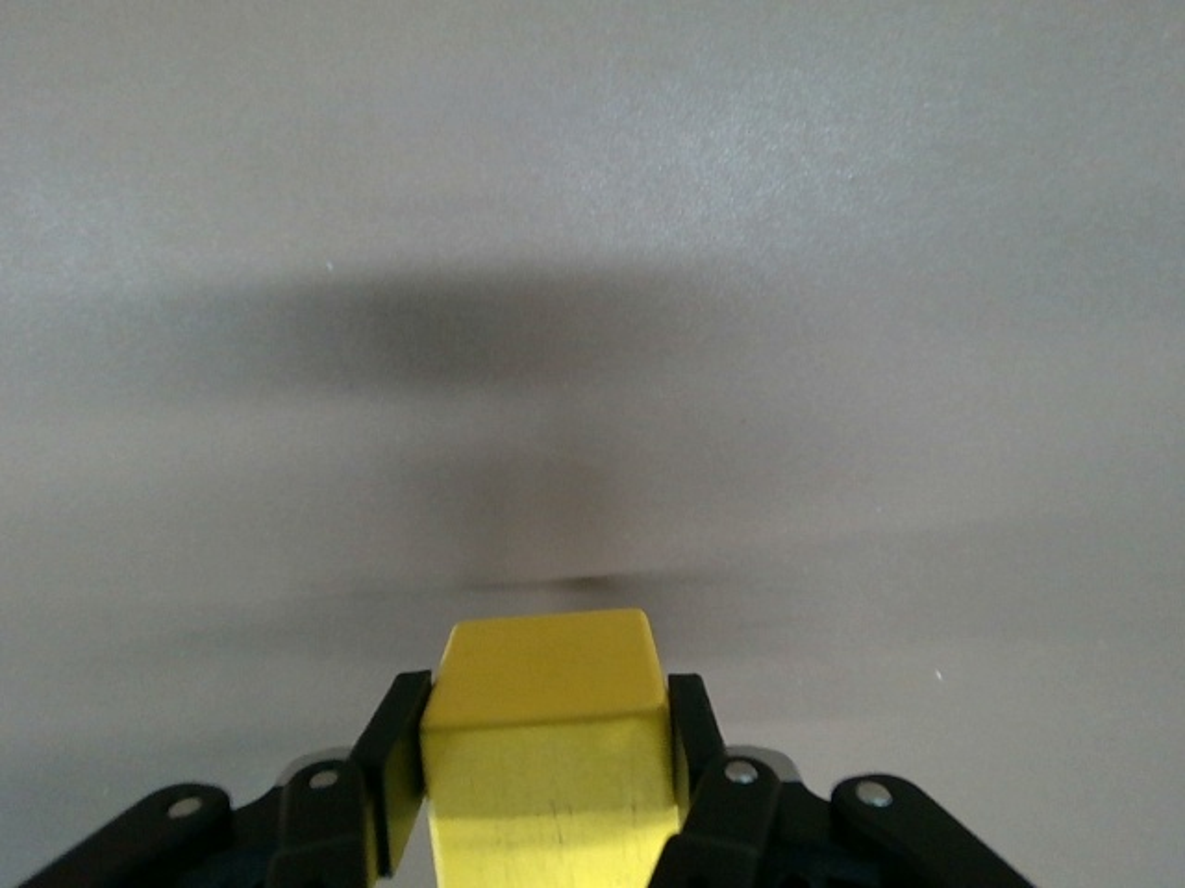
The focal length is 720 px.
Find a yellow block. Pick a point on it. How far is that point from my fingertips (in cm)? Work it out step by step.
Where the fingertips would meet: pixel (550, 707), depth ~ 16.4 cm
Yellow block: pixel (545, 729), depth ~ 12.8 cm
Forward = object depth - fingertip depth = 12.8 - 16.4 = -3.6 cm
Right of the fingertips ~ 0.2 cm
Down from the fingertips ~ -0.9 cm
Straight-line distance = sqrt(forward**2 + right**2 + down**2) = sqrt((-3.6)**2 + 0.2**2 + (-0.9)**2) = 3.7 cm
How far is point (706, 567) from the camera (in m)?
0.20
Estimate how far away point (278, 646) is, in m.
0.21
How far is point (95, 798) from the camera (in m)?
0.23
